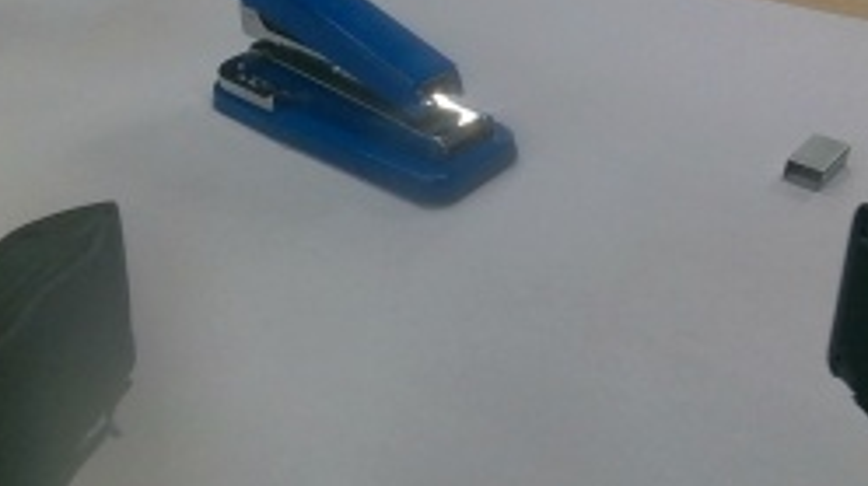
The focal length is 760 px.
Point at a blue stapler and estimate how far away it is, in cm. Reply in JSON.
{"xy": [341, 85], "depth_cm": 28.8}
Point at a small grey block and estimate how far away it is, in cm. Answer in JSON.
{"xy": [820, 155], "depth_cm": 25.9}
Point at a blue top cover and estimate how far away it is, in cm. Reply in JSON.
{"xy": [309, 5], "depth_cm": 28.2}
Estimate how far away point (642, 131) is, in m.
0.293
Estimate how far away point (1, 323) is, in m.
0.064
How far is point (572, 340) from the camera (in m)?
0.202
